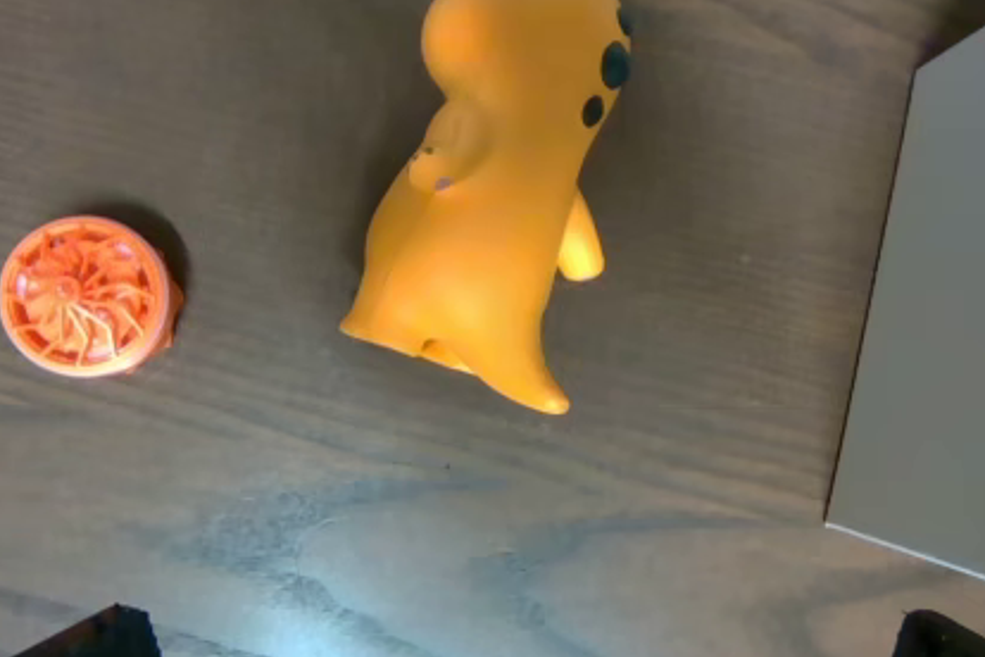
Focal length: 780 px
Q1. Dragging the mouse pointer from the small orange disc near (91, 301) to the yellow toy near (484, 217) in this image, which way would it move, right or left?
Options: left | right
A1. right

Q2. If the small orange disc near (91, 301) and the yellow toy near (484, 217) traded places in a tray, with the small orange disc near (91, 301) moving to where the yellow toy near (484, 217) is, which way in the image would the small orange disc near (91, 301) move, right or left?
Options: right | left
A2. right

